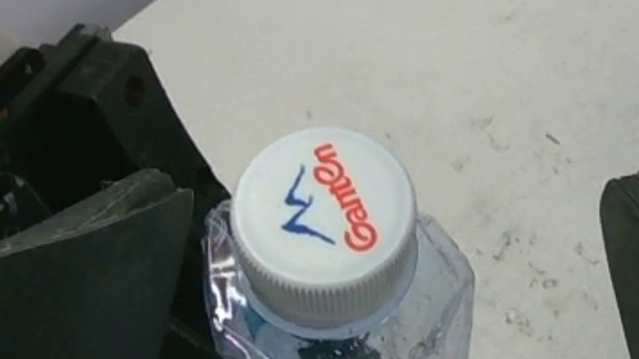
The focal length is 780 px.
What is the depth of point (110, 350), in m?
0.113
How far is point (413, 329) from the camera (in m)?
0.143
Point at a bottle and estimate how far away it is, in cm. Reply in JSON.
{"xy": [341, 279], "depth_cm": 12.1}
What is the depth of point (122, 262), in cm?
11.8
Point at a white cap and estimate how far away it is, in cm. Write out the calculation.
Pixel: (325, 203)
Edges: (323, 128), (323, 327)
Size in the image = 327 - 128 = 199 px
True size ~ 3.3 cm
Depth = focal length * true size / size in the image = 780 * 3.3 / 199 = 12.9 cm
